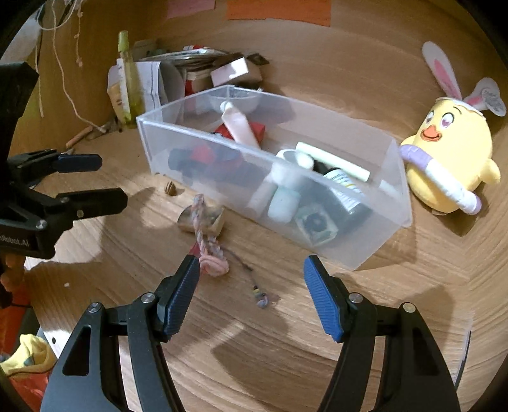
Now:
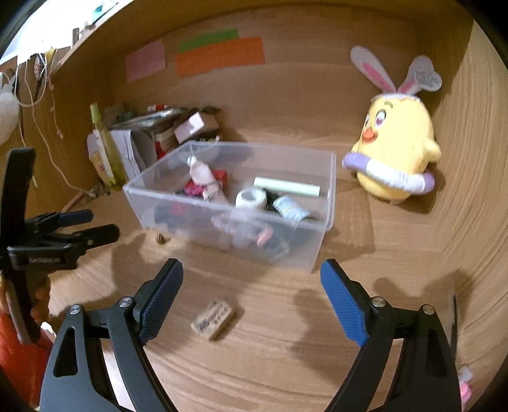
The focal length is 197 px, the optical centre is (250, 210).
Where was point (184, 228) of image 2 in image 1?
[204, 181]
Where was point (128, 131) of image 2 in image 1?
[157, 62]
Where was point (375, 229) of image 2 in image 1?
[418, 237]
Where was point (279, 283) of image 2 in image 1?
hidden
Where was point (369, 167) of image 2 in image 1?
[430, 167]
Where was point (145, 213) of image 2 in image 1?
[157, 154]
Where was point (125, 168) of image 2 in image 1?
[145, 105]
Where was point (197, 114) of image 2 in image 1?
[242, 59]
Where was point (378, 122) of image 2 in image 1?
[444, 123]
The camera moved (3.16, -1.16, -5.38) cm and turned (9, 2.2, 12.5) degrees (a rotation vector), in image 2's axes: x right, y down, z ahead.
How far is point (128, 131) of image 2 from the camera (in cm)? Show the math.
In image 1: (157, 62)
Lens distortion: too large to triangulate
Estimated depth ~ 30.5 cm
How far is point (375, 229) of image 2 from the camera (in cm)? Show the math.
In image 1: (418, 237)
Lens distortion: too large to triangulate
Estimated depth ~ 23.2 cm
